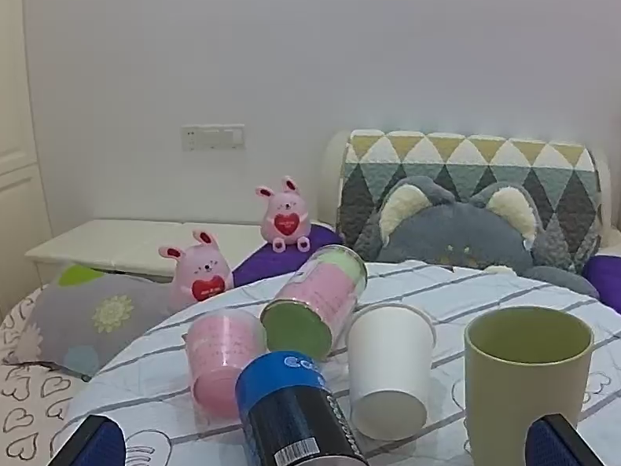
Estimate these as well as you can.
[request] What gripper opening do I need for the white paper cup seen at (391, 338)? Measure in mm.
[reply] 57 mm
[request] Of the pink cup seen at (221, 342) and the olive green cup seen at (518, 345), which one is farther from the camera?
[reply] The pink cup
